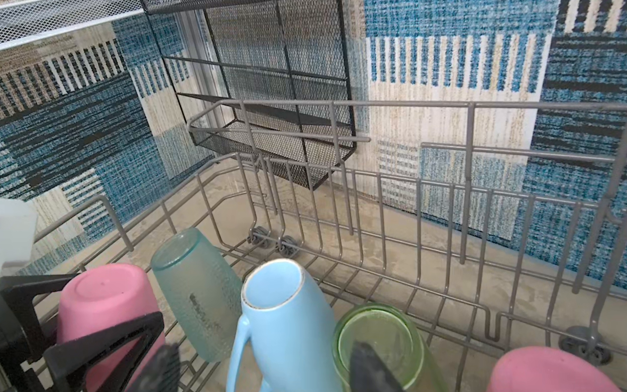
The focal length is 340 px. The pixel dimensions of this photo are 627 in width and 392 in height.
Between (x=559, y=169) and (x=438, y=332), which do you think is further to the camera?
(x=559, y=169)

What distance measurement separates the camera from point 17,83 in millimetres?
504

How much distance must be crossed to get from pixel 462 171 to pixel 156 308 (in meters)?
0.43

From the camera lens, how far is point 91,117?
60.9 cm

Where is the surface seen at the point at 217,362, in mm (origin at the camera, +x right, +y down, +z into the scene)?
(-102, 161, 353)

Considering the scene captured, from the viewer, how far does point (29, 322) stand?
220 mm

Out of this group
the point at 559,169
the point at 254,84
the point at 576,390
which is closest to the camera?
the point at 576,390

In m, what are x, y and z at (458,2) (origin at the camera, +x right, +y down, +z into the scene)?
(0.164, -0.210, 0.406)

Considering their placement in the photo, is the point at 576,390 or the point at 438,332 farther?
the point at 438,332

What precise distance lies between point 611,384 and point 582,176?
11.29 inches

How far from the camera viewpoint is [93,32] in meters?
0.57

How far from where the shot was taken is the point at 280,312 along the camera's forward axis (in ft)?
0.88

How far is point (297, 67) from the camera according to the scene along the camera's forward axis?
59.7 centimetres

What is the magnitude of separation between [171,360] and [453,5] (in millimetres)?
455

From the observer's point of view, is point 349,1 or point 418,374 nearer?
point 418,374

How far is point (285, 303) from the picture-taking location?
26.9 centimetres

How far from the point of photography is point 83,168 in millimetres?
624

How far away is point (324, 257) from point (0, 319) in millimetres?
369

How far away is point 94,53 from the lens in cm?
58.3

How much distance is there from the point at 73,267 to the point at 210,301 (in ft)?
1.41

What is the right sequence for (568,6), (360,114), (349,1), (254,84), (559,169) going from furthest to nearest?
(254,84), (360,114), (349,1), (559,169), (568,6)

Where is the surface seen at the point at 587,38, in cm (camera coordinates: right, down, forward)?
(26.2, -14.5, 36.3)

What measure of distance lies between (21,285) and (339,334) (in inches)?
9.03
